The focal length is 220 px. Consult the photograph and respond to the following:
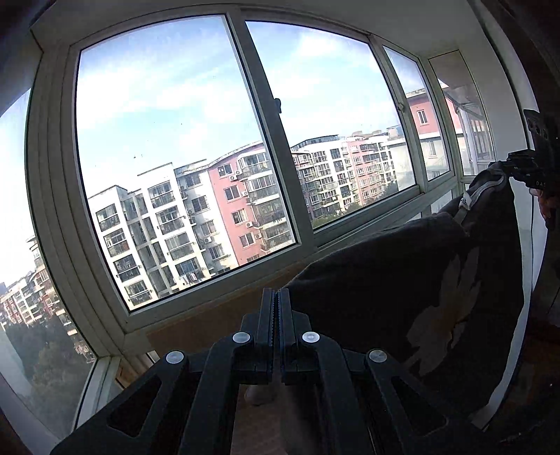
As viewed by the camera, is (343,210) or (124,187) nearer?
(124,187)

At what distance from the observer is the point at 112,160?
0.42 m

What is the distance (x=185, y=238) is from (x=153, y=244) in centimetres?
9.2

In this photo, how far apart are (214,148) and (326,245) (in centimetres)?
43.2

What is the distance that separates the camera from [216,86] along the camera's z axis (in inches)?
19.07

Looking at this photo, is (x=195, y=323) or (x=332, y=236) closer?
(x=195, y=323)

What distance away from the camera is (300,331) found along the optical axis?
85 mm

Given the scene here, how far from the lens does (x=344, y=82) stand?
632 millimetres

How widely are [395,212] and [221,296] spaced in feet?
2.26

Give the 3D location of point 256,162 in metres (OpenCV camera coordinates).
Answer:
(-0.059, -0.210, 0.571)

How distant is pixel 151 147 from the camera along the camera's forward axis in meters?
0.46

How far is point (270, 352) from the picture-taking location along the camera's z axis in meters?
0.07

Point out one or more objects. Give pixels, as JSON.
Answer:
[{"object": "dark garment", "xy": [403, 280]}, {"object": "large sliding window", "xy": [266, 140]}]

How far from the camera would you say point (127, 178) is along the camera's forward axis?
44.9 cm

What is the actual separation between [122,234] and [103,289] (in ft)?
0.54

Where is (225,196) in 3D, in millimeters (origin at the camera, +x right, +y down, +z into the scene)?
(-139, -110, 559)

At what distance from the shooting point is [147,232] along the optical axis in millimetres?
494
